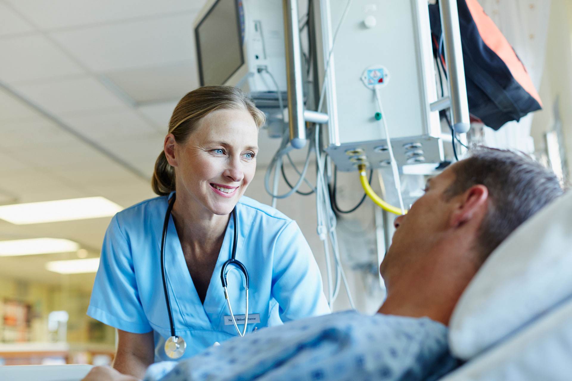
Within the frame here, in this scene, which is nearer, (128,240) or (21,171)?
(128,240)

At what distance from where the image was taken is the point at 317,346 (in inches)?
20.8

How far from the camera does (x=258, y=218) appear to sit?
128 centimetres

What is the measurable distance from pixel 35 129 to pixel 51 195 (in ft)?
5.02

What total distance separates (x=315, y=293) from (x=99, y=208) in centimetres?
479

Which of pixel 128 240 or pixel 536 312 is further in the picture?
pixel 128 240

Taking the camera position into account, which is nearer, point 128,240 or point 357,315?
point 357,315

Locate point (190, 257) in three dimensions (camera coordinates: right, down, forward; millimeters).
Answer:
(-247, 174, 1285)

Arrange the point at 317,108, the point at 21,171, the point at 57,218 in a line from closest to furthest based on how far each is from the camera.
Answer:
the point at 317,108, the point at 21,171, the point at 57,218

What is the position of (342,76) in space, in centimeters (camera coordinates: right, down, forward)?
(17, -34, 146)

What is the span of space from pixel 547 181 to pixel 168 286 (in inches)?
34.2

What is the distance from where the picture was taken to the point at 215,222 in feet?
4.15

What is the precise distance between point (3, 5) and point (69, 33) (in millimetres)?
322

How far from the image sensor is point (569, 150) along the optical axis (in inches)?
98.1

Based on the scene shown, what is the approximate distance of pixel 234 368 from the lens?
1.87 feet

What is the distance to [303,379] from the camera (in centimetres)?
51

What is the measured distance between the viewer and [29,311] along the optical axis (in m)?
7.77

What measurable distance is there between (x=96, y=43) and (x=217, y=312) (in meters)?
2.03

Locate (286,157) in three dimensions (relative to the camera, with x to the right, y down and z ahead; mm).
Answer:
(1, -301, 4488)

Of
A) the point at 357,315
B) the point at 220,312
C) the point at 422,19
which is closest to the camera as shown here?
the point at 357,315

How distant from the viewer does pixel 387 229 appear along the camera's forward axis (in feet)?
11.2

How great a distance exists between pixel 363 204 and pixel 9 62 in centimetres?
256

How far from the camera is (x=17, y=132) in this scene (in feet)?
11.9
